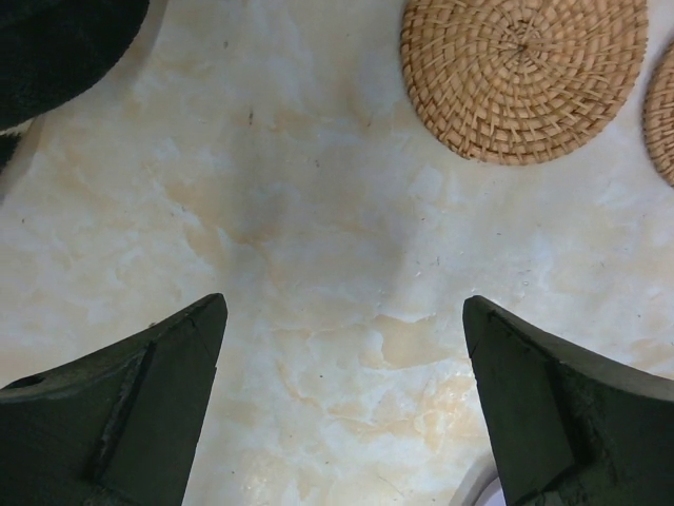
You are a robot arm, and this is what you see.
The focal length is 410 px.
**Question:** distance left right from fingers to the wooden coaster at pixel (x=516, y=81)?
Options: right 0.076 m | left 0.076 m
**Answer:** right 0.076 m

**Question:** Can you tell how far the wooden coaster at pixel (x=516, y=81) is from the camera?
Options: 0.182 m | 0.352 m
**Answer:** 0.182 m

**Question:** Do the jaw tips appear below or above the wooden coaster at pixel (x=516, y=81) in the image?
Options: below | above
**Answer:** below

